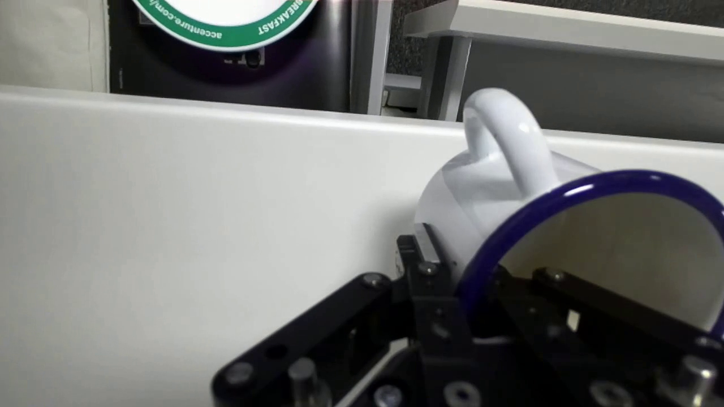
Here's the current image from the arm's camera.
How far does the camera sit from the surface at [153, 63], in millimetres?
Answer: Approximately 339 millimetres.
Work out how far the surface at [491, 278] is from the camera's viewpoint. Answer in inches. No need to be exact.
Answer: That's 5 inches.
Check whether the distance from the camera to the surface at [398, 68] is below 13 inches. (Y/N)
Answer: N
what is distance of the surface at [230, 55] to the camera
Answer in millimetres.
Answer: 344 millimetres from the camera.
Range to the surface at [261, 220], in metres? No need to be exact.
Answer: About 0.22 metres.
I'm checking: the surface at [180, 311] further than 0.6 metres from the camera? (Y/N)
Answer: N
